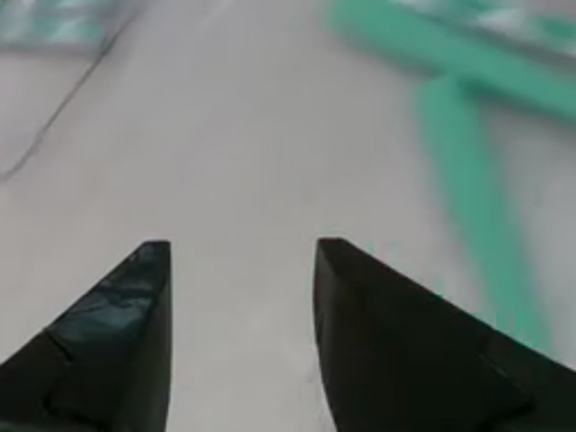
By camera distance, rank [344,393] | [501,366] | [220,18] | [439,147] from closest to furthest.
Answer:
[501,366]
[344,393]
[439,147]
[220,18]

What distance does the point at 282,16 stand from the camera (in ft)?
1.026

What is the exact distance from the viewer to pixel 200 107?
312 millimetres

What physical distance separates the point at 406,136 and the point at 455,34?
1.61 inches

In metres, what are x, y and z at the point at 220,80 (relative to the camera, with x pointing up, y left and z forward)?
(0.059, 0.030, 0.313)

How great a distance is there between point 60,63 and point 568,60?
23.0 cm

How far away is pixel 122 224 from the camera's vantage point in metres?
0.306

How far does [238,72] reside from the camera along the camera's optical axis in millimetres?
311

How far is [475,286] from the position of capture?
251mm

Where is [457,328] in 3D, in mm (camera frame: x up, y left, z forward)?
(-11, -17, 79)

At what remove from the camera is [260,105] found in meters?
0.302

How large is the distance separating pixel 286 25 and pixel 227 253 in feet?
0.340

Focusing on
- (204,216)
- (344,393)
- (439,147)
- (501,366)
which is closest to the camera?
(501,366)

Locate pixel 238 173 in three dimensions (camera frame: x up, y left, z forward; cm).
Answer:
(1.7, 2.1, 29.5)

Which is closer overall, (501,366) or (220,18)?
(501,366)

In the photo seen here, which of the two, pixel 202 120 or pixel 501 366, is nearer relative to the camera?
pixel 501 366

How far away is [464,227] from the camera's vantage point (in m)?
0.246

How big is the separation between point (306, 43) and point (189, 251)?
10.1 cm

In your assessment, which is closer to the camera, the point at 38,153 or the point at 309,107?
the point at 309,107

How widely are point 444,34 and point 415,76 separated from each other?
0.064 feet

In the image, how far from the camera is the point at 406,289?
8.9cm

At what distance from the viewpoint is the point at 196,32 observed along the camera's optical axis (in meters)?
0.327

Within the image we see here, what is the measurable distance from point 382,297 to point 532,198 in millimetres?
182
